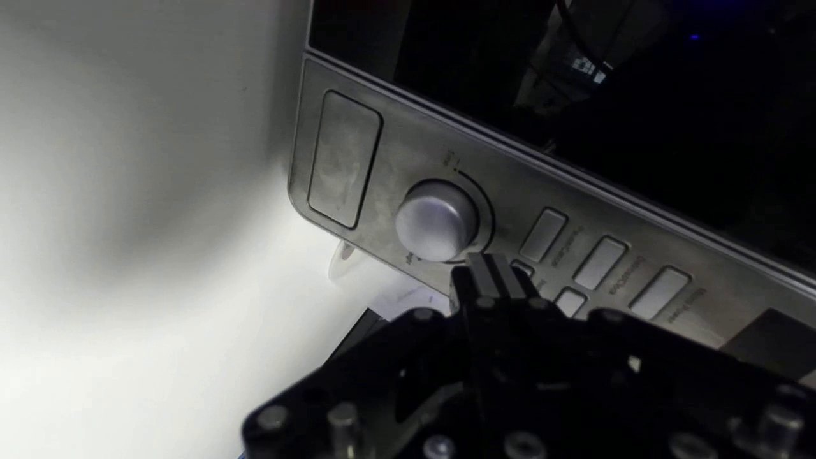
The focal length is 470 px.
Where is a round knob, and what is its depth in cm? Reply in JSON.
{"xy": [437, 220], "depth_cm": 18.2}
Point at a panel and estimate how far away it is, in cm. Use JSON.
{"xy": [395, 150], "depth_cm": 18.7}
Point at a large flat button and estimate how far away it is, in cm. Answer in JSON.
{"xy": [344, 159], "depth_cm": 20.1}
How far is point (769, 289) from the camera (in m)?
0.147
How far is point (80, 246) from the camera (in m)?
0.160
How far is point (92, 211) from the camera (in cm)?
15.8
